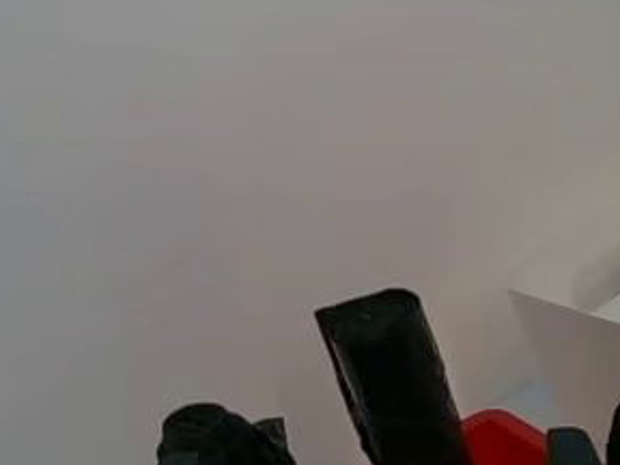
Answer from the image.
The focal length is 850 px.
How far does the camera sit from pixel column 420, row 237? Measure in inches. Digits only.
21.2
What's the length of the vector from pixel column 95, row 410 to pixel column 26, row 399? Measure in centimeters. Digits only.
3.7
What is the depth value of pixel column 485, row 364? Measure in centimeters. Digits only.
57.8
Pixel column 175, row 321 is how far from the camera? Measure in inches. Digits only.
18.7
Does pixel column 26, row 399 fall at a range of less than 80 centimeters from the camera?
yes
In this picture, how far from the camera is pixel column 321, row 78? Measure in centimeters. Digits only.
48.9
